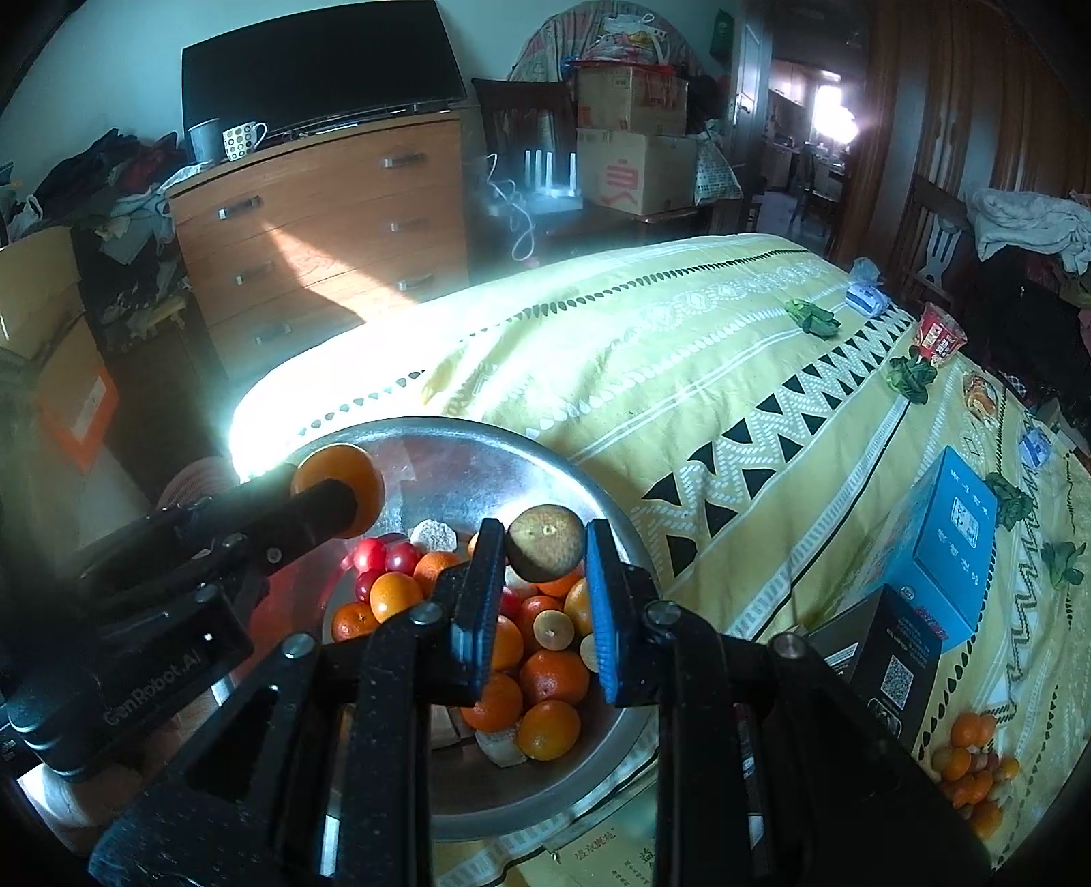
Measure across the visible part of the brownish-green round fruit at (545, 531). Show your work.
Real span ≈ 2.2 cm
Endpoints: (545, 504), (545, 582)
Apparent span = 582 - 504 = 78 px
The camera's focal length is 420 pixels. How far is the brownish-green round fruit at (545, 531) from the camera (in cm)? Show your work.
Depth = focal length × real span / apparent span = 420 × 2.2 / 78 = 11.8 cm
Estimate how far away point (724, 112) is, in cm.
143.6
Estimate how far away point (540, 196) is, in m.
1.29
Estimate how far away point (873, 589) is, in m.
0.19
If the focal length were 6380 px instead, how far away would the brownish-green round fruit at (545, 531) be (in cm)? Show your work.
Depth = focal length × real span / apparent span = 6380 × 2.2 / 78 = 179.9 cm
